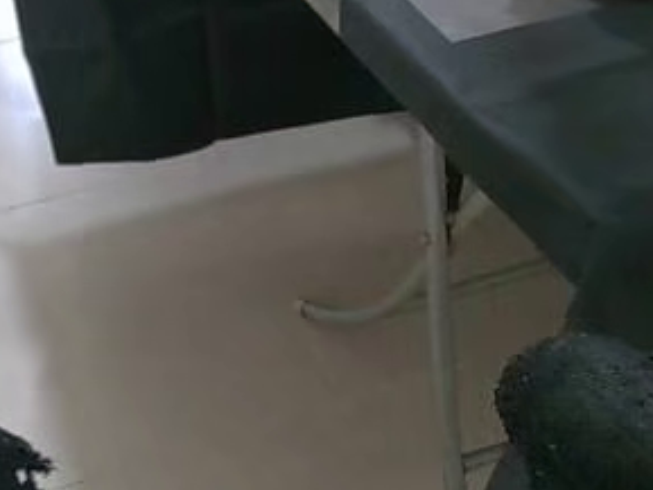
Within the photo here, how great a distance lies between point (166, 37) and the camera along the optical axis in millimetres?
1024

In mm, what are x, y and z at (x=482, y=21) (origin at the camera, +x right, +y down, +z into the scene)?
(51, -73, 320)

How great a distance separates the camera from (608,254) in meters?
0.249

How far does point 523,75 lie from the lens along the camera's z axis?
0.296 meters

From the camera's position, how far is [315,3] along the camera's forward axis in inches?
14.45

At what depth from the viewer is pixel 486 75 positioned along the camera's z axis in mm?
297

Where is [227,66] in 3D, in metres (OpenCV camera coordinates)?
(-0.113, -0.199, 1.061)

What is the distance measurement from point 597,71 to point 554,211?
0.059 metres

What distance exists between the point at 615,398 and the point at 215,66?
1.009 m

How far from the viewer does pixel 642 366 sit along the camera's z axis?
3.56 inches

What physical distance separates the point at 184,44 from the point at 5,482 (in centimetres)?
98.8

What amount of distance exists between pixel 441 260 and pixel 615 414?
2.229 feet

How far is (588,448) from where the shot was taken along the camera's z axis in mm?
85

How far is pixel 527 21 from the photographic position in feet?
1.044
